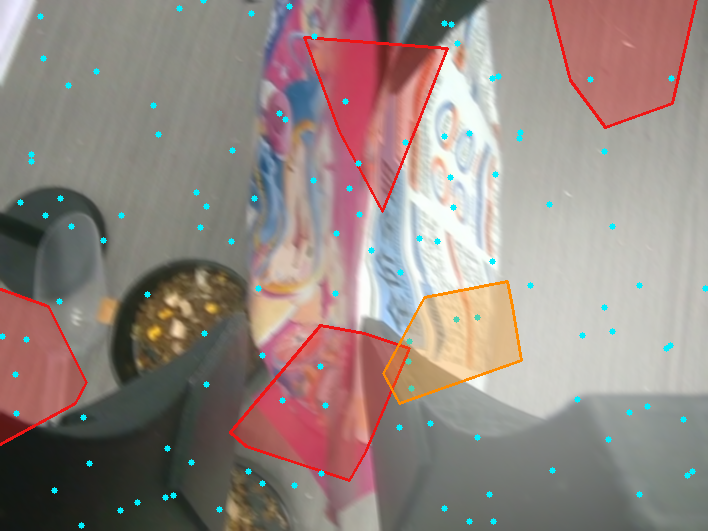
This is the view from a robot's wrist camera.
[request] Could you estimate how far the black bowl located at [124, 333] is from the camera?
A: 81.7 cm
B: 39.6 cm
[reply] B
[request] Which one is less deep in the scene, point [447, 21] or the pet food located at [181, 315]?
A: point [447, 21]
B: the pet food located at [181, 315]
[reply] A
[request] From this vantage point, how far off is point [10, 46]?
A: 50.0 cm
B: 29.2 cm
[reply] A
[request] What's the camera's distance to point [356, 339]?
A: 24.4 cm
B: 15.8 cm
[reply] B
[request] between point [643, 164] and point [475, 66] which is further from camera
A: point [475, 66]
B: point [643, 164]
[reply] B
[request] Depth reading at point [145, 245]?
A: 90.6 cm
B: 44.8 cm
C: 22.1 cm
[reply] B
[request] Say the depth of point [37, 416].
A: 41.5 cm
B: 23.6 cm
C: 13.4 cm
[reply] A
